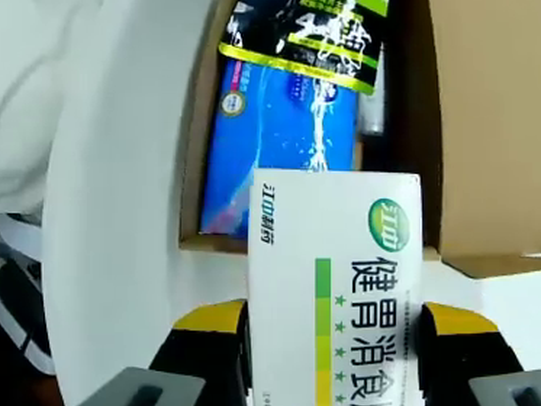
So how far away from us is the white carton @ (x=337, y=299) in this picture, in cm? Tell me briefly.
Along the camera's viewing axis, the white carton @ (x=337, y=299) is 9.6 centimetres out.
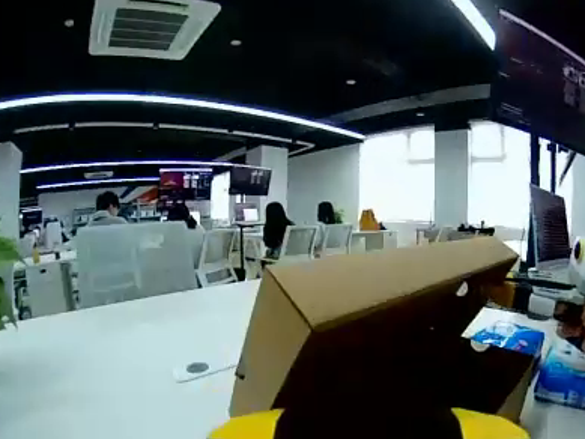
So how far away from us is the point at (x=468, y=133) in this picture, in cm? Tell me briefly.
Along the camera's viewing axis, the point at (x=468, y=133) is 443.5 centimetres out.
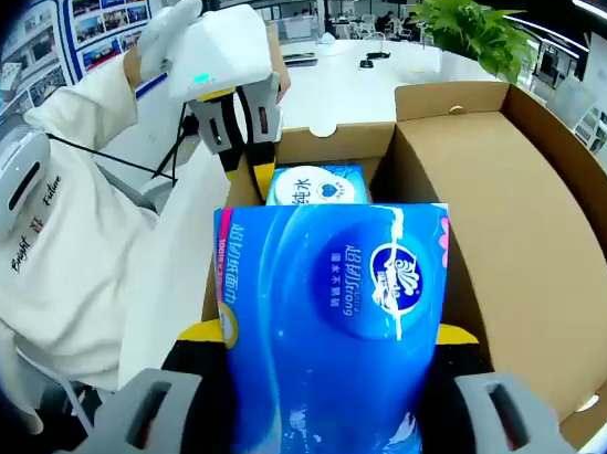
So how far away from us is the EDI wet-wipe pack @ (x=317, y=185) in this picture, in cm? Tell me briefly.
Along the camera's viewing axis, the EDI wet-wipe pack @ (x=317, y=185) is 21.1 centimetres out.
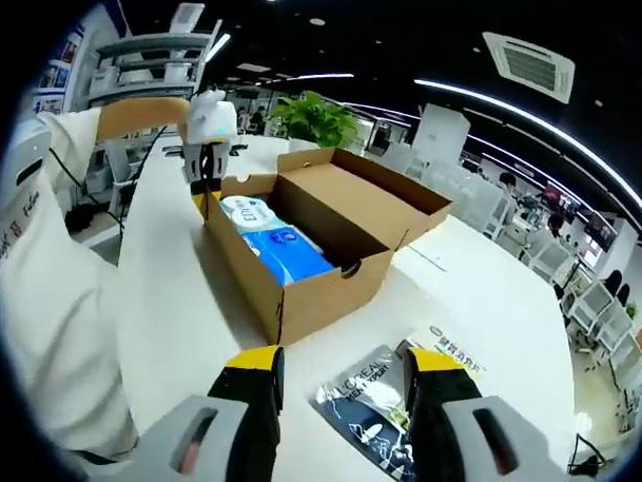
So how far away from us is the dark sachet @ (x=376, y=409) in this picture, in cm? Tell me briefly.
Along the camera's viewing axis, the dark sachet @ (x=376, y=409) is 16.1 centimetres out.
